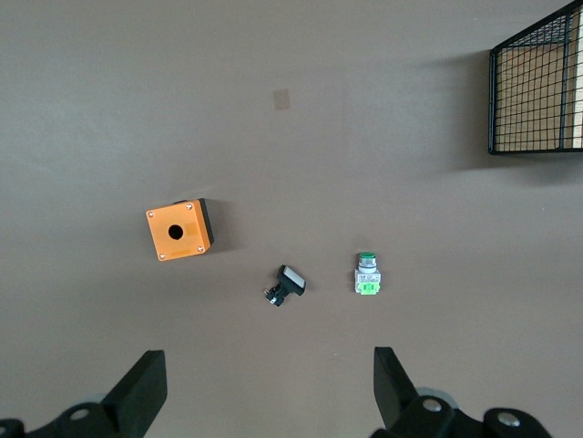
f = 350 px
Operator: Should the end effector go left or right so it's aligned with the orange box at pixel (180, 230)?
Robot: Left.
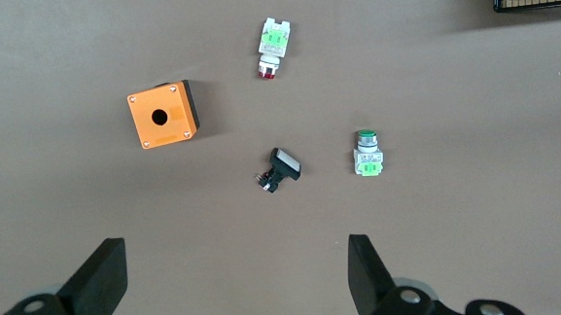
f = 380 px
Operator: Should the end effector go left or right so it's aligned with the orange box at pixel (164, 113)?
Robot: Left.
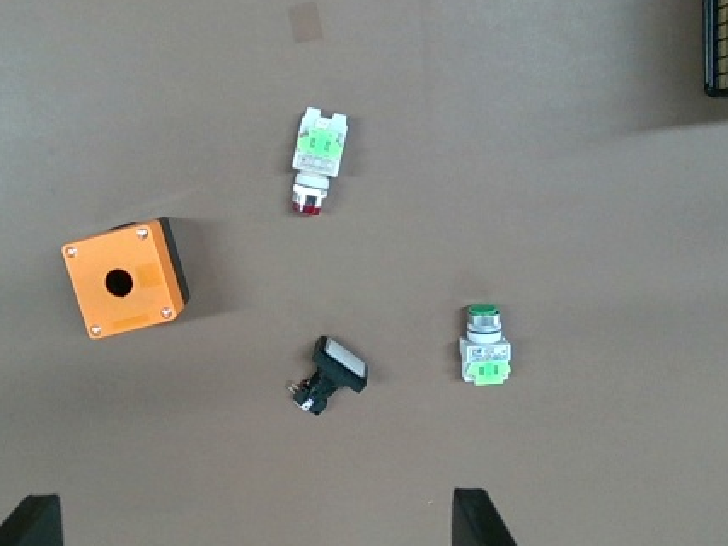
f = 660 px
Operator: Should the end effector go left or right so it's aligned with the orange box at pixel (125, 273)?
Robot: Left.
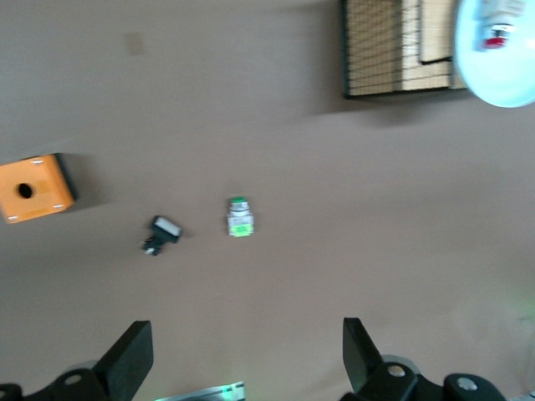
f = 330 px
Operator: Should the end effector go left or right so it's aligned with the orange box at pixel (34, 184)?
Robot: Left.
